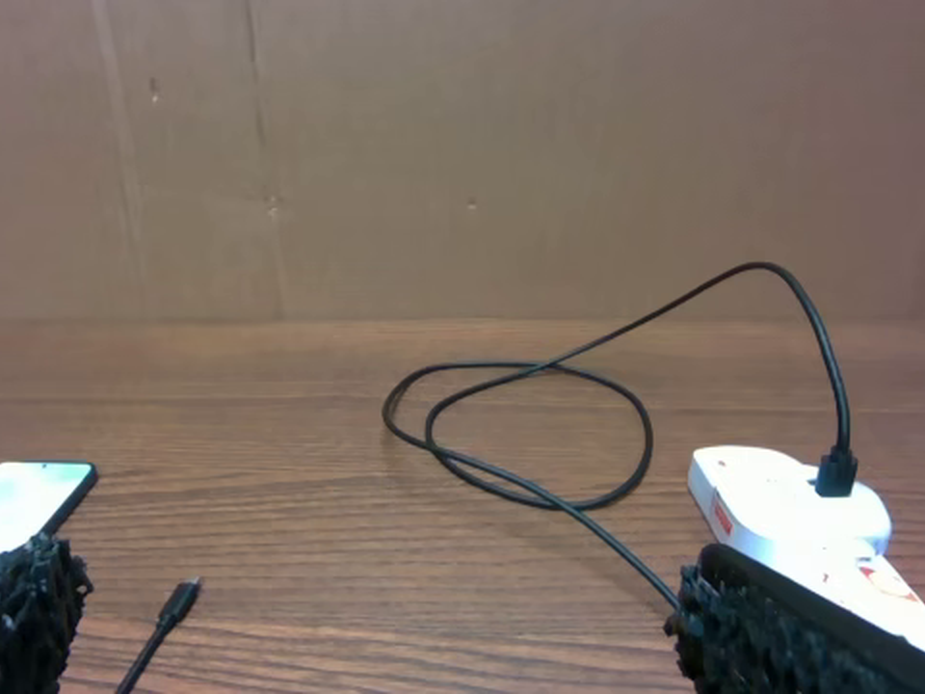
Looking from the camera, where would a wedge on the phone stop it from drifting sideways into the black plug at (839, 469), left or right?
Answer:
Right
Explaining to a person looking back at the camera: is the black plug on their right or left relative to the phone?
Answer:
Left
